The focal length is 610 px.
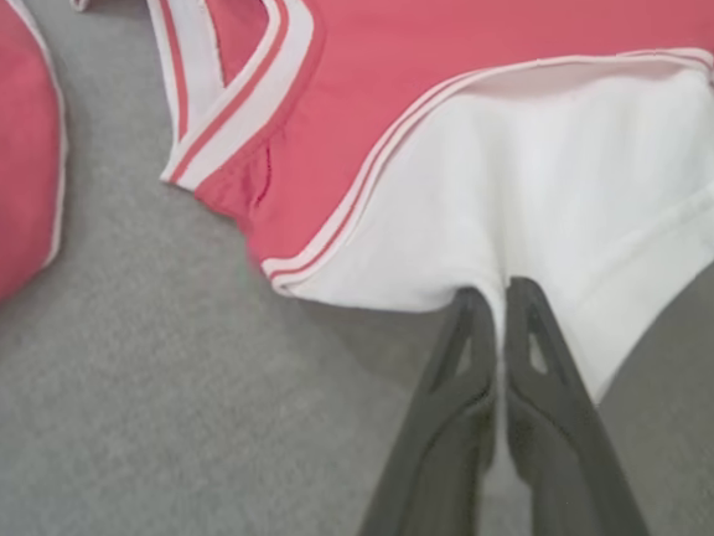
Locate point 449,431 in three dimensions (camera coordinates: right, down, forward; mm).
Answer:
(11, 20, 74)

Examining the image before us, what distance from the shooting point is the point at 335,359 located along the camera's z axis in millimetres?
190

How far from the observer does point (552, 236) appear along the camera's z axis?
0.412 feet

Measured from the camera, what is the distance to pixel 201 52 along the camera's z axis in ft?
0.825

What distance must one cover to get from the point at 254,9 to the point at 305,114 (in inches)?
3.02

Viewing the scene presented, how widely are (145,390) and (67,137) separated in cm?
10.5

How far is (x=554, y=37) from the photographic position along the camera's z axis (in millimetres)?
220

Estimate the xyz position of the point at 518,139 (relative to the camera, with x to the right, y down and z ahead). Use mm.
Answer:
(38, -31, 140)

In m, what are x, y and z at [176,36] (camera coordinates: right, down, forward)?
(-0.070, -0.092, 0.256)

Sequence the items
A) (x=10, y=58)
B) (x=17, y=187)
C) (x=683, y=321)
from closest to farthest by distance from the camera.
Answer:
(x=683, y=321) → (x=17, y=187) → (x=10, y=58)

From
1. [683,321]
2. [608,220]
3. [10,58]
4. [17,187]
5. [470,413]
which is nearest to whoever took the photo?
[470,413]

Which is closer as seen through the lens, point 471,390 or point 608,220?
point 471,390

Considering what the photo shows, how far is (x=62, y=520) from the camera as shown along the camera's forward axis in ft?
0.577

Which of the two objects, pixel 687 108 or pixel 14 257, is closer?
pixel 687 108

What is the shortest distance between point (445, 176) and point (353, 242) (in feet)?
0.120

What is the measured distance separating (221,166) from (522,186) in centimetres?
12.3

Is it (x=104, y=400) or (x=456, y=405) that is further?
(x=104, y=400)

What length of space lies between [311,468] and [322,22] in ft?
0.575

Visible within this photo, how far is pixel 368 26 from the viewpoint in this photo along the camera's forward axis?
24.7 cm

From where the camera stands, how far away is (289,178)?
211 millimetres

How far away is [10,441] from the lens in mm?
188

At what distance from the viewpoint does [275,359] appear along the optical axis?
0.192m
